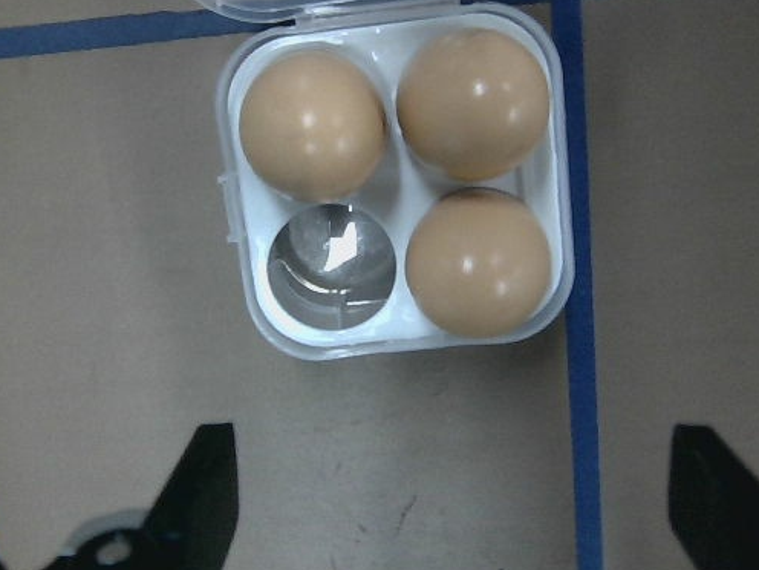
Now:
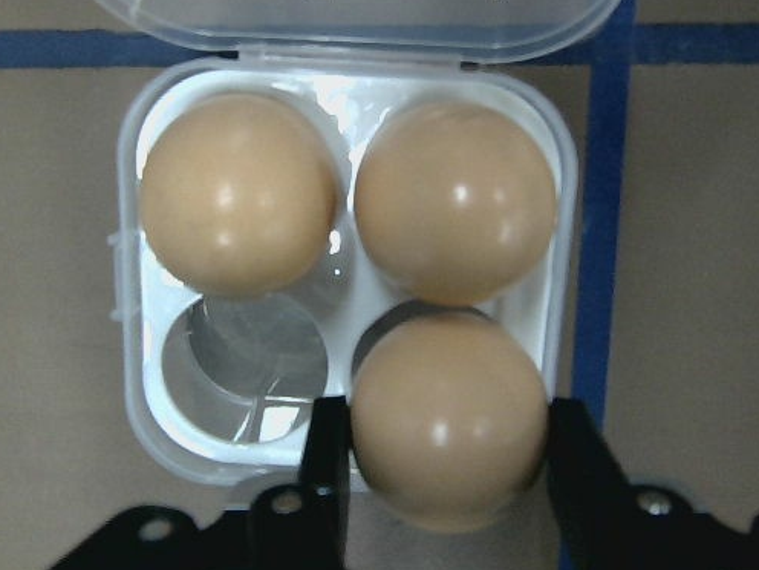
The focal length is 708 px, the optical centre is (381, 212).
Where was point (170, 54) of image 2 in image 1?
[229, 26]
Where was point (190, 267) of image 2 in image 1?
[284, 171]
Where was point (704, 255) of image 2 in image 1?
[654, 141]
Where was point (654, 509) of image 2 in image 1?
on the gripper
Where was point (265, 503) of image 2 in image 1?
on the gripper
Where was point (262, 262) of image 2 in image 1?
[337, 161]
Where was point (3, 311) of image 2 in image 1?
[106, 248]
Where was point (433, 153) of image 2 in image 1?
[452, 69]
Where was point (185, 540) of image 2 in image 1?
on the gripper
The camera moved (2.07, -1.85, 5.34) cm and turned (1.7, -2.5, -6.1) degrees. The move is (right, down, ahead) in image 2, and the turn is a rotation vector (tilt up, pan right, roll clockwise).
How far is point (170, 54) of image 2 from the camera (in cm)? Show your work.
In image 1: (229, 26)
Lens distortion: small
Without the rotation = (229, 26) rotated by (-1.7, 2.5, 6.1) degrees = (281, 36)
Parallax in x = 281 - 170 = 111 px
Pixels from centre = 281 - 381 = -100 px
Depth = (focal length * move right - pixels from centre * move ahead) / parallax = (708 * 2.07 - (-100) * 5.34) / 111 = (1465.56 - (-534)) / 111 = 1999.56 / 111 = 18.0 cm
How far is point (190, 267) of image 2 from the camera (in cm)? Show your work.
In image 1: (284, 171)
Lens distortion: small
Without the rotation = (284, 171) rotated by (-1.7, 2.5, 6.1) degrees = (319, 184)
Parallax in x = 319 - 190 = 129 px
Pixels from centre = 319 - 381 = -62 px
Depth = (focal length * move right - pixels from centre * move ahead) / parallax = (708 * 2.07 - (-62) * 5.34) / 129 = (1465.56 - (-331.08)) / 129 = 1796.64 / 129 = 13.9 cm
